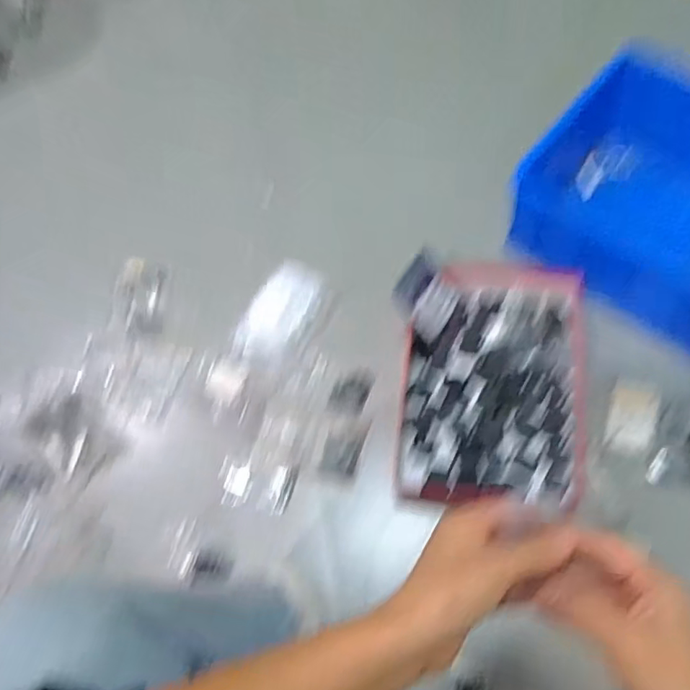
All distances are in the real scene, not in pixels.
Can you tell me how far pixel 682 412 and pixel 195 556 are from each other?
25.97 inches

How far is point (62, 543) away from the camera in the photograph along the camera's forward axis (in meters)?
0.73

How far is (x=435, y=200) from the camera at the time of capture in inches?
60.17

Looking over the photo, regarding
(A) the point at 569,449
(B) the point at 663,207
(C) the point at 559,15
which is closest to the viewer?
(A) the point at 569,449

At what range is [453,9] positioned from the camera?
54.71 inches

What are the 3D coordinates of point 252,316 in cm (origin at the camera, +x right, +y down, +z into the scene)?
(-12.8, -3.5, 85.4)

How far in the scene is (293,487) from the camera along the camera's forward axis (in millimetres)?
756

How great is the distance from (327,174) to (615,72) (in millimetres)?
797

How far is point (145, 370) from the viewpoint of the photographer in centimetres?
86.6

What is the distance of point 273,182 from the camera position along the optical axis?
4.908ft

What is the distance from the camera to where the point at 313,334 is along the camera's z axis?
0.86m

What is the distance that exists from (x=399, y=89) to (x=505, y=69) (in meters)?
0.25

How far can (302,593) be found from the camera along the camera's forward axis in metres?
0.70

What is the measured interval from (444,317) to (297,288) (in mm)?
227

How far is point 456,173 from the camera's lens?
1517 millimetres

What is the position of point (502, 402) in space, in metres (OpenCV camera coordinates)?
(0.214, 0.080, 0.756)

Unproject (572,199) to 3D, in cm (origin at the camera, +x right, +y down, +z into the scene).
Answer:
(34.4, -21.5, 87.1)

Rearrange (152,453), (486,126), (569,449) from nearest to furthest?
(569,449) < (152,453) < (486,126)

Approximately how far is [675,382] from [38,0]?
54.40 inches

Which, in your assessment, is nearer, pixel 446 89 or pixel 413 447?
pixel 413 447

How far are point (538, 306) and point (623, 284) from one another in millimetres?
142

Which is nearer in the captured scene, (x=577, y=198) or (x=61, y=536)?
(x=61, y=536)
